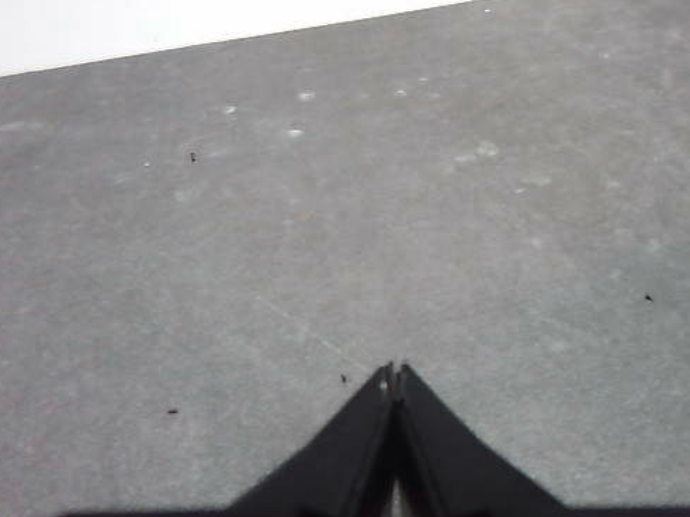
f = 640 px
Do you think the spot at column 437, row 471 or the spot at column 574, row 31 is closer to the camera?
=> The spot at column 437, row 471.
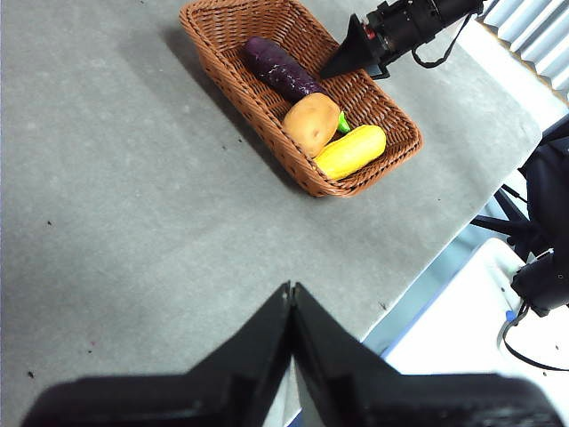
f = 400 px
Do you think the spot at column 51, row 183 or the spot at column 41, row 304 is closer to the camera?
=> The spot at column 41, row 304.
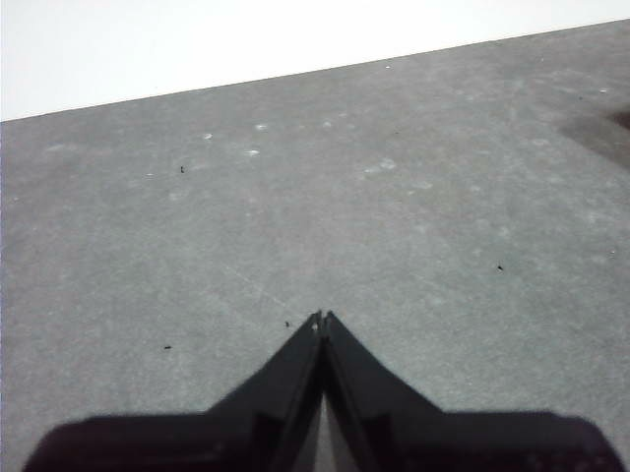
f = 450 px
Do you think the spot at column 287, row 134 or the spot at column 175, row 362 is closer to the camera?
=> The spot at column 175, row 362.
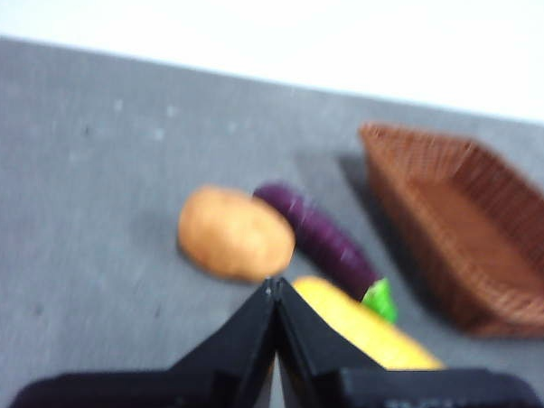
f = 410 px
Do you think the spot at column 100, row 355 or the spot at column 520, row 110 is closer to the camera?
=> The spot at column 100, row 355.
